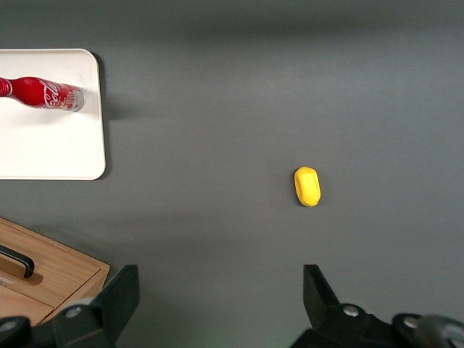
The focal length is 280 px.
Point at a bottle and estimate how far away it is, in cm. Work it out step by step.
Location: (43, 94)
Opposite edges: (39, 107), (43, 79)
Span in pixels = sqrt((43 - 39)**2 + (107 - 79)**2) = 28 px
True span ~ 4.8 cm
Distance from the camera = focal length * true span / span in pixels = 280 * 4.8 / 28 = 48.0 cm
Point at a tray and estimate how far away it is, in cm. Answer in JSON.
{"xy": [51, 145], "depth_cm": 59.2}
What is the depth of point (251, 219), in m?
0.604
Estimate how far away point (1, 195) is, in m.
0.614
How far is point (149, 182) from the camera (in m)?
0.598
